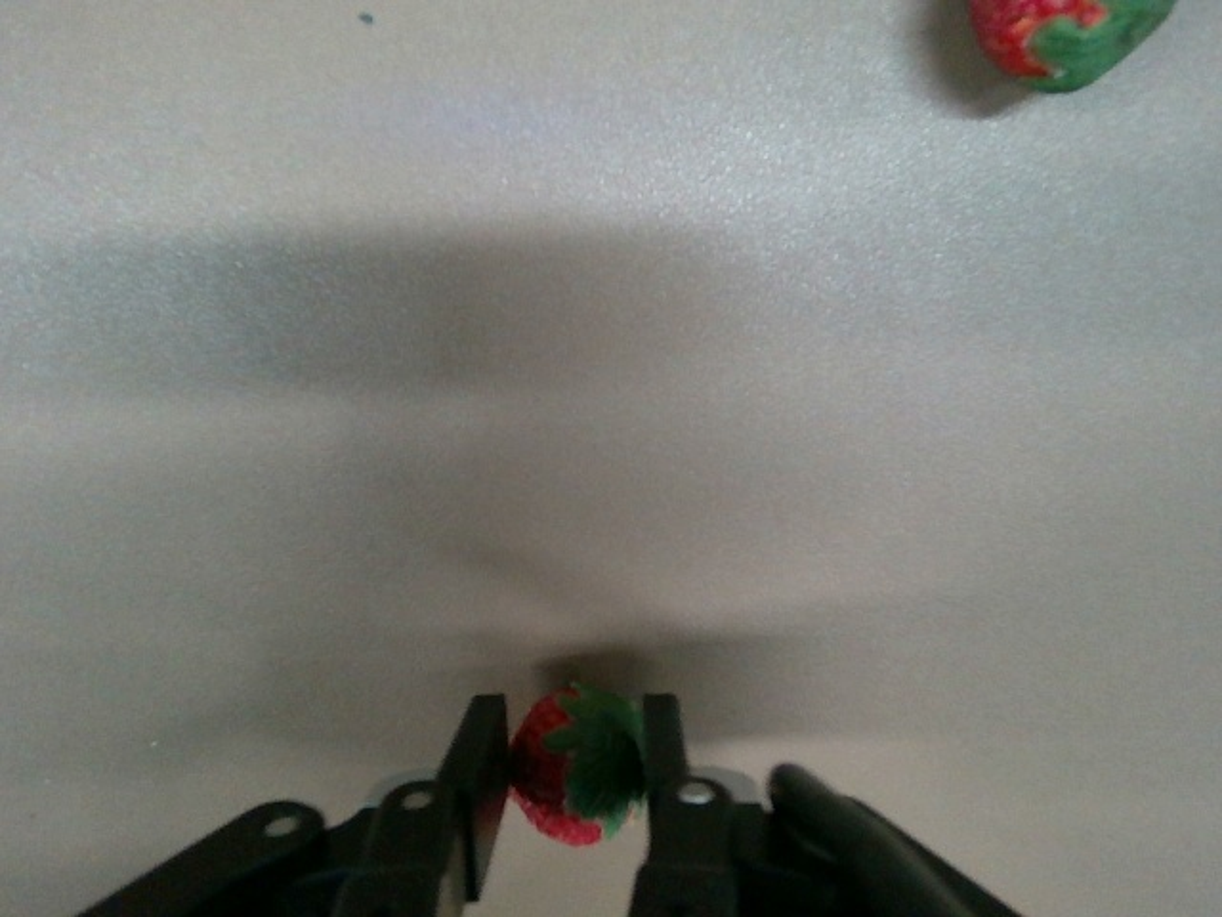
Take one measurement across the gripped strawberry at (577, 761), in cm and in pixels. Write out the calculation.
Physical span: about 3.2 cm
Endpoints: (571, 685), (584, 845)
Apparent span = sqrt((584 - 571)^2 + (845 - 685)^2) = 161 px
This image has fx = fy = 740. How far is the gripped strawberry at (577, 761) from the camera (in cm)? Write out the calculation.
Depth = focal length * physical span / apparent span = 740 * 3.2 / 161 = 14.7 cm
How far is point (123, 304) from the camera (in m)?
0.146
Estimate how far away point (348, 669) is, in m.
0.169
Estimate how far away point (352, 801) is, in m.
0.179
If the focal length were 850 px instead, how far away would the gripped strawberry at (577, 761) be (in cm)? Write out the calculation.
Depth = focal length * physical span / apparent span = 850 * 3.2 / 161 = 16.9 cm
